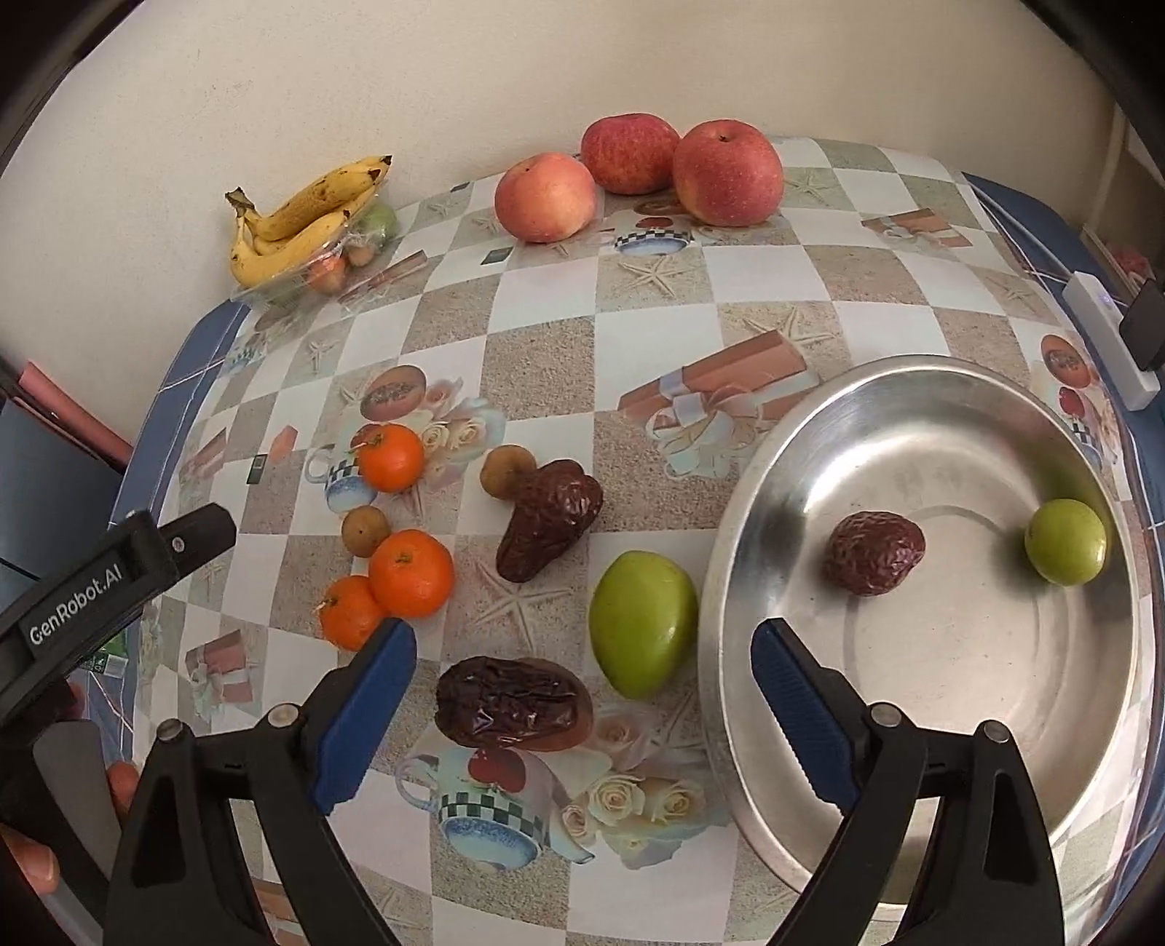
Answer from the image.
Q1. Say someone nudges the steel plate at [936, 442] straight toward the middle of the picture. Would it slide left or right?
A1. left

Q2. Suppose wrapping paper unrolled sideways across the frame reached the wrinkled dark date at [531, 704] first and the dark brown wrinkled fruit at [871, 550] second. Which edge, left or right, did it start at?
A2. left

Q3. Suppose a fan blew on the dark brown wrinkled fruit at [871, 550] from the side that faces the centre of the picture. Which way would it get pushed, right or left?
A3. right

